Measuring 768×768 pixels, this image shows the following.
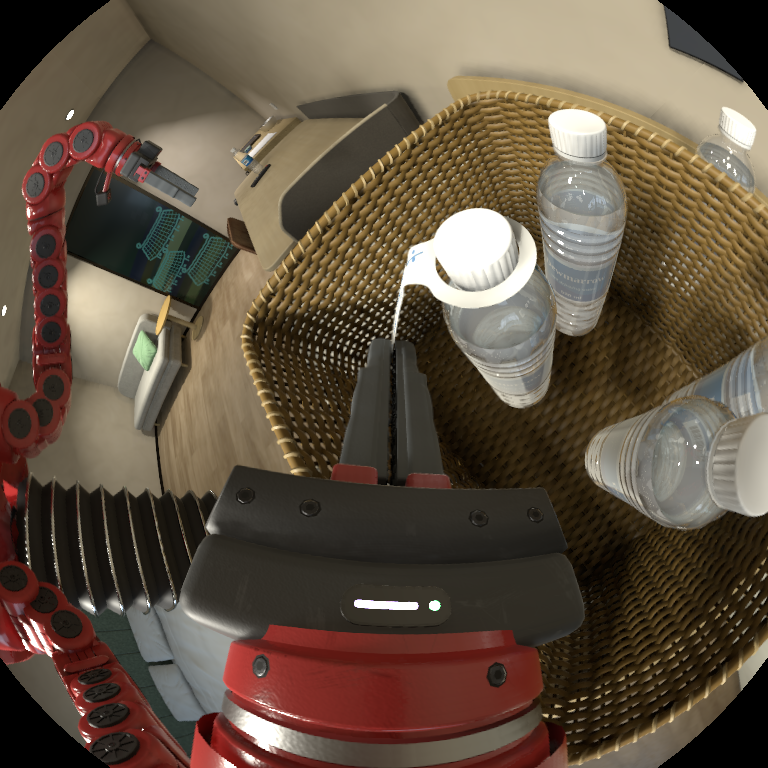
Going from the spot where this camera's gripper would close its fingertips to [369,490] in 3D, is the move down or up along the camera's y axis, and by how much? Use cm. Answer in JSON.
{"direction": "down", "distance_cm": 4.3}

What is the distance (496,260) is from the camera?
8.6 cm

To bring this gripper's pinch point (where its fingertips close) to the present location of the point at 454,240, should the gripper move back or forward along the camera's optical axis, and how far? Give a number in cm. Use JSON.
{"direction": "back", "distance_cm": 7.2}

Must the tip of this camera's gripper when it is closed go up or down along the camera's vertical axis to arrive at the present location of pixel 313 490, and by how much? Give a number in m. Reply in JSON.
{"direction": "down", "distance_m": 0.042}

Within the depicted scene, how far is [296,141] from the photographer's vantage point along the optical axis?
1.090 m

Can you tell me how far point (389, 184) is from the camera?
213 millimetres

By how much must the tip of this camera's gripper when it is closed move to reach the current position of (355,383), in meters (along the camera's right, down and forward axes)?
(-0.034, 0.018, 0.124)

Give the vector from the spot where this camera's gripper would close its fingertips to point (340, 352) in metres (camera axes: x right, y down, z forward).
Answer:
(-0.052, -0.016, 0.141)

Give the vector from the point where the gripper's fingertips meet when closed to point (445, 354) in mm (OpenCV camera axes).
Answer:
(72, -18, 178)

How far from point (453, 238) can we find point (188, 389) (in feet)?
12.147

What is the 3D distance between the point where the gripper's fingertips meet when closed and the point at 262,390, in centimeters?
9.9

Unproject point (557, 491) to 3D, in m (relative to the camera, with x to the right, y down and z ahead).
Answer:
(0.180, 0.111, 0.242)

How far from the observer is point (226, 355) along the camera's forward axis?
2.476 metres

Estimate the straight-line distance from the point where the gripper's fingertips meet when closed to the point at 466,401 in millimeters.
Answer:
178

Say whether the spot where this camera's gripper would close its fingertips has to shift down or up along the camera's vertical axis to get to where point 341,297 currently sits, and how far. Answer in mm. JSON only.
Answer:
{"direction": "up", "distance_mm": 68}

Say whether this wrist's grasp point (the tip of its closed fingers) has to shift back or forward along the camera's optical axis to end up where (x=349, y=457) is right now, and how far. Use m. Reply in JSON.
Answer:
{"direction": "back", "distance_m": 0.085}

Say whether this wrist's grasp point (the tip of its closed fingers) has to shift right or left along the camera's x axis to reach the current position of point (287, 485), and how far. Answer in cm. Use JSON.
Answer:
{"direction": "left", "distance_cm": 2.6}

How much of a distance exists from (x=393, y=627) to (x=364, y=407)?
0.077 m

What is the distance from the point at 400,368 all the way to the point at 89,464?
14.531 feet

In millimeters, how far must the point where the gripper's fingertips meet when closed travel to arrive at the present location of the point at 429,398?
60
